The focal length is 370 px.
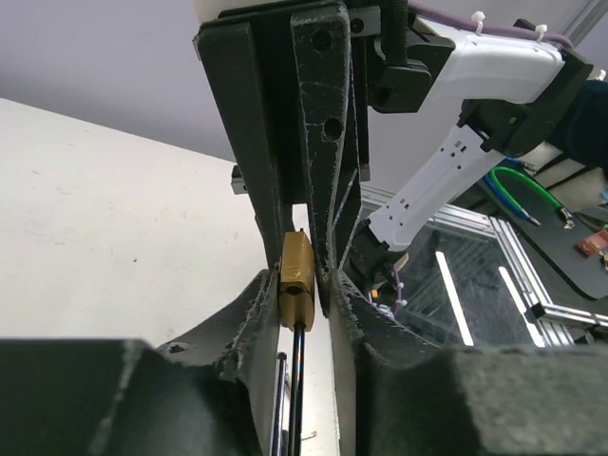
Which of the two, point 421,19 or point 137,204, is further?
point 137,204

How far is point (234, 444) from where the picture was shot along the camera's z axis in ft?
0.219

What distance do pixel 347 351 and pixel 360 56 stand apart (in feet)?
0.464

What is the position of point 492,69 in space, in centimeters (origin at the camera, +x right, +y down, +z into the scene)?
(16.9, -14.5, 33.0)

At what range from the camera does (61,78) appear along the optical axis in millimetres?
689

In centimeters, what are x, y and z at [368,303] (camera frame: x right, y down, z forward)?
(1.8, 2.0, 10.3)

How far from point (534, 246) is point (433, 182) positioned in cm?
71.8

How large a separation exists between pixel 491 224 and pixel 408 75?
87.5 cm

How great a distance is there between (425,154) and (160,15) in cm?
59.4

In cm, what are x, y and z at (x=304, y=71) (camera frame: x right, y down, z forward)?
(0.0, -6.1, 14.2)

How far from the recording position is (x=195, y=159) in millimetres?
745

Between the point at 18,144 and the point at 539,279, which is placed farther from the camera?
the point at 539,279

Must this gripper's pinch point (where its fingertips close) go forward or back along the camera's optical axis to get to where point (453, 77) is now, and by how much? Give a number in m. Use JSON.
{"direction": "forward", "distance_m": 0.162}

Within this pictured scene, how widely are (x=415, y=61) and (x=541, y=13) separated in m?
0.542

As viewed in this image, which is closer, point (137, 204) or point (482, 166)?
point (482, 166)

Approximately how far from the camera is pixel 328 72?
0.142 meters

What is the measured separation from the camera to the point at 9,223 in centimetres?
51.6

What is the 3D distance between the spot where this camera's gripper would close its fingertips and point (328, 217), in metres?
0.026

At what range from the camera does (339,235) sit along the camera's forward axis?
0.619 ft

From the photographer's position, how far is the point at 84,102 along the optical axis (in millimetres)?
724

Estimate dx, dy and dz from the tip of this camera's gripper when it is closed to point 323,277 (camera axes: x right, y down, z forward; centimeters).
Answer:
(0.8, 0.1, 0.3)

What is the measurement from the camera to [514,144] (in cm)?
43.0

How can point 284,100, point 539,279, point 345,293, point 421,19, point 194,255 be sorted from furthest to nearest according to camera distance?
point 539,279, point 194,255, point 421,19, point 284,100, point 345,293

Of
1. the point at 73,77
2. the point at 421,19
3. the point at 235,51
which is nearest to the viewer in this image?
the point at 235,51

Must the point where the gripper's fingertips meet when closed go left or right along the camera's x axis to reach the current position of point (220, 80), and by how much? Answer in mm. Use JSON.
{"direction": "left", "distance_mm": 33}

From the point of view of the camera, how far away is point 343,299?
104 mm

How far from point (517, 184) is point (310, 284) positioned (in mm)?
1350
